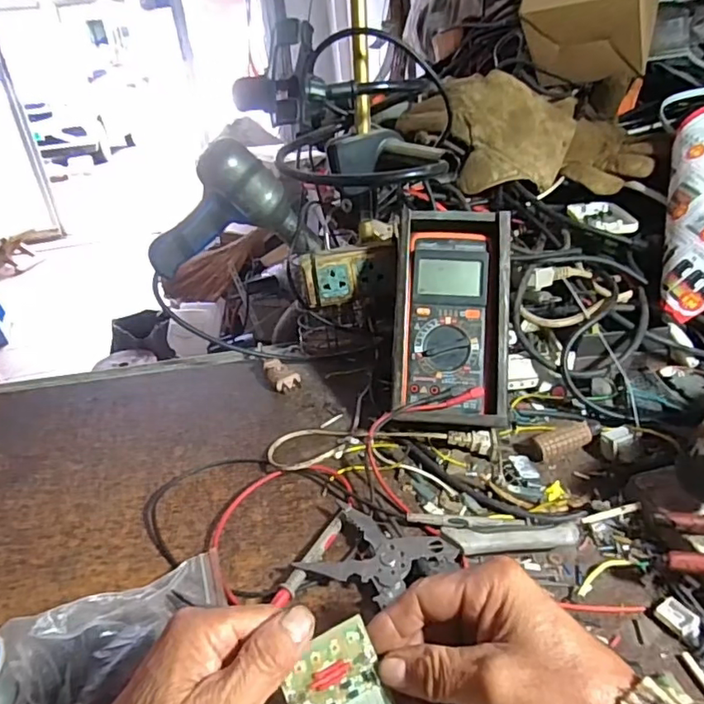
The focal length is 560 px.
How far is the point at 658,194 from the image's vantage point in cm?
65.5

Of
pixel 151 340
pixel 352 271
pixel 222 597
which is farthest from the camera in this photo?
pixel 151 340

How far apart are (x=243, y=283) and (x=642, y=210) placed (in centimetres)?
159.3

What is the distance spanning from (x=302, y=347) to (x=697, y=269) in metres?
0.440

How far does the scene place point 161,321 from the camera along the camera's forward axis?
2117 millimetres

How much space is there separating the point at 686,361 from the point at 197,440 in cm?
52.2

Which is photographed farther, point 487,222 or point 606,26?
point 606,26

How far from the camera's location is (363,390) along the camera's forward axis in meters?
0.605

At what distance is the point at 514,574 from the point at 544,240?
468 mm

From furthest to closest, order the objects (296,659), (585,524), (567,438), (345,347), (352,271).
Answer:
(345,347), (352,271), (567,438), (585,524), (296,659)

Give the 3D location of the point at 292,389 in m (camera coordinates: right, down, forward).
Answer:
(-0.066, 0.042, 0.617)

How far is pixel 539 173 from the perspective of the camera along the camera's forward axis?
0.690 m

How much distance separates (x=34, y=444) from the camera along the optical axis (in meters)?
0.560

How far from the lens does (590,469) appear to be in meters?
0.491

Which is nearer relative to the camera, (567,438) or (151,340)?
(567,438)

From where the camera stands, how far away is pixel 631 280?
0.618 meters

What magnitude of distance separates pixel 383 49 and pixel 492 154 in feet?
6.288

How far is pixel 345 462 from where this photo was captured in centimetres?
51.8

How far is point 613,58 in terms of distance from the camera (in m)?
0.738

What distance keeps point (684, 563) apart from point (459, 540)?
0.146 m

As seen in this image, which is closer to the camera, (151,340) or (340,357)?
(340,357)

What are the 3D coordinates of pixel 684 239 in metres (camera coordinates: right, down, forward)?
(0.349, -0.118, 0.583)

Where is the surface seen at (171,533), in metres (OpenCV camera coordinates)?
(-0.146, 0.147, 0.450)
